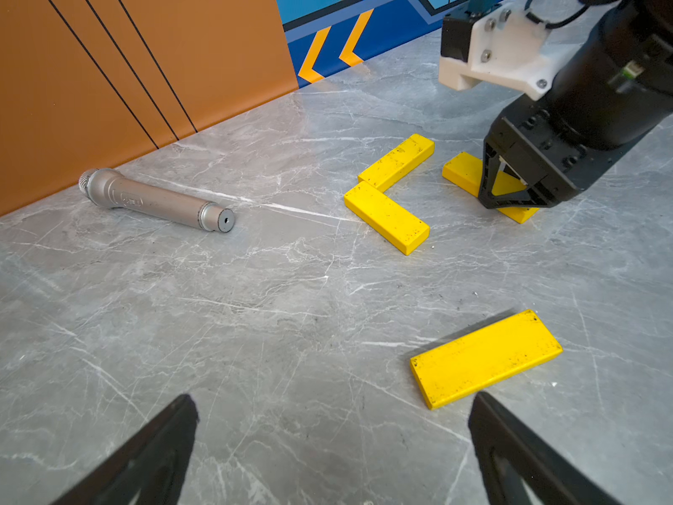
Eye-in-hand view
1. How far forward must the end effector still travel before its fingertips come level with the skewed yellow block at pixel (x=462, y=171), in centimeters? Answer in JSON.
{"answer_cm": 22.2}
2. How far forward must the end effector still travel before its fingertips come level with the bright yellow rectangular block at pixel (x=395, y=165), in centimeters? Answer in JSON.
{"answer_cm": 24.9}
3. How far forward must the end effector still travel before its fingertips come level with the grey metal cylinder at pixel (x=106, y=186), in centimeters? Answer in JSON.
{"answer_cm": 28.5}
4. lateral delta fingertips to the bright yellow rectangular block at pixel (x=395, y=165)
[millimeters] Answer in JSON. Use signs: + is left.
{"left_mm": -65}
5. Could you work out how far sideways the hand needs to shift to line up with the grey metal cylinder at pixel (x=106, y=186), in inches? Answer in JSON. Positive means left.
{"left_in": 11.2}
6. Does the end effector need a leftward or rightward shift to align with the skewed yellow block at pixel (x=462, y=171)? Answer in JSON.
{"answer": "right"}
